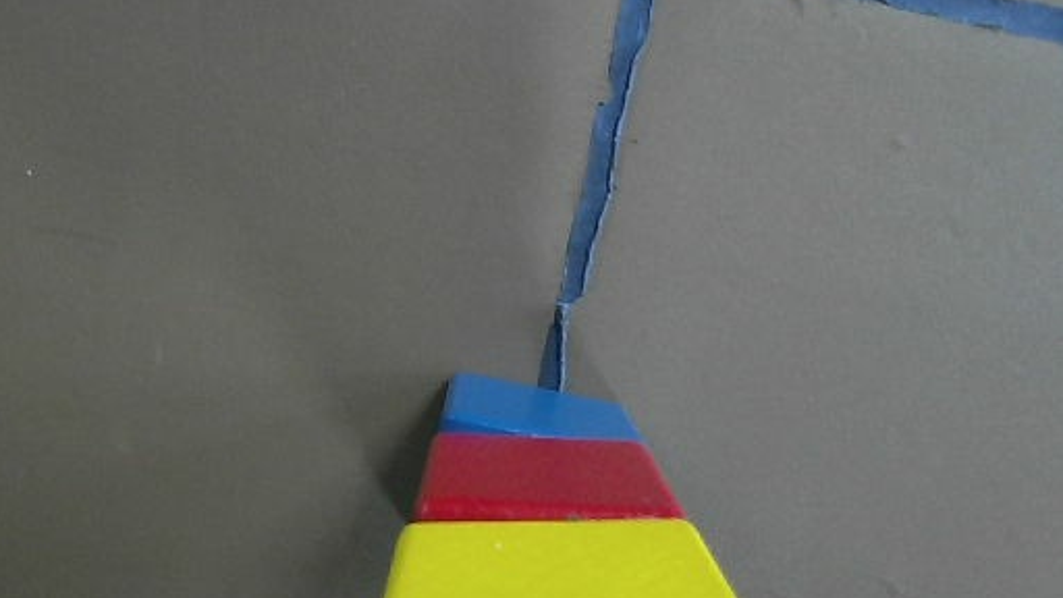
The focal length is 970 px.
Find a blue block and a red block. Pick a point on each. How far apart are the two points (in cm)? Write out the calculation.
Blue block: at (480, 403), depth ≈ 24.2 cm
Red block: at (480, 476), depth ≈ 19.4 cm
Gap in the image plane ≈ 0.5 cm
Depth gap = 24.2 − 19.4 = 4.8 cm
Total distance = √(gap in the image plane² + depth gap²) = √(0.5² + 4.8²) = 4.8 cm
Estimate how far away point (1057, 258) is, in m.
0.274
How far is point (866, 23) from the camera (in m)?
0.271
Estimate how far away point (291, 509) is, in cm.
27.4
